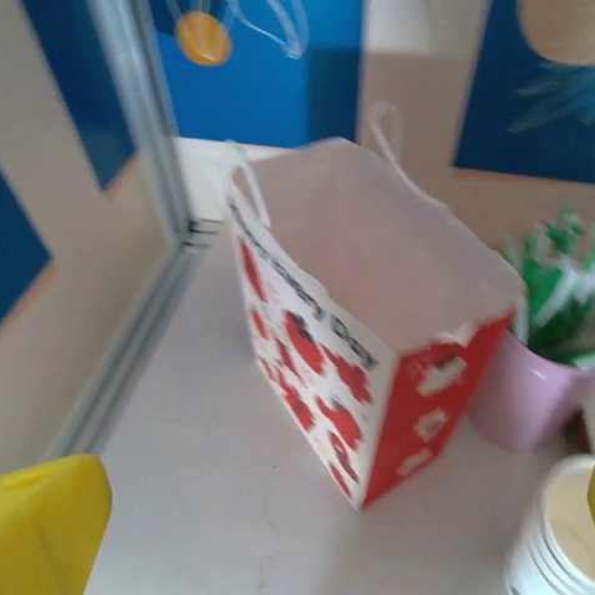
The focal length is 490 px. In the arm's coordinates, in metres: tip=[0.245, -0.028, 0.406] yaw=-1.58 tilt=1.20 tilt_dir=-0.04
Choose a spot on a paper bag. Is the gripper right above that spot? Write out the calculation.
Paper bag: at (340, 336)
Where the gripper would land: below the picture
Gap right in the picture ~ 0.006 m
Gap up in the picture ~ 0.160 m
Picture right, in the arm's axes = (cos(yaw), sin(yaw)) = (cos(-1.58), sin(-1.58)) = (-0.009, -1.000)
Picture up, in the arm's axes = (-sin(yaw), cos(yaw)) = (1.000, -0.009)
Move = gap right * picture right + gap up * picture up = 0.006 * (-0.009, -1.000) + 0.160 * (1.000, -0.009) = (0.160, -0.007) m
New position = tip + move = (0.245, -0.028) + (0.160, -0.007) = (0.405, -0.035) m
Length of the move = sqrt(0.160**2 + (-0.007)**2) = 0.160 m
Lined up (within 0.02 m)? 0.160 >= 0.02, so no
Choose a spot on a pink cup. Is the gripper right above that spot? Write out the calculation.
Pink cup: at (520, 397)
Where the gripper would land: below the picture
Gap right in the picture ~ 0.179 m
Gap up in the picture ~ 0.203 m
Picture right, in the arm's axes = (cos(yaw), sin(yaw)) = (cos(-1.58), sin(-1.58)) = (-0.009, -1.000)
Picture up, in the arm's axes = (-sin(yaw), cos(yaw)) = (1.000, -0.009)
Move = gap right * picture right + gap up * picture up = 0.179 * (-0.009, -1.000) + 0.203 * (1.000, -0.009) = (0.201, -0.181) m
New position = tip + move = (0.245, -0.028) + (0.201, -0.181) = (0.446, -0.209) m
Length of the move = sqrt(0.201**2 + (-0.181)**2) = 0.270 m
Lined up (within 0.02 m)? 0.270 >= 0.02, so no
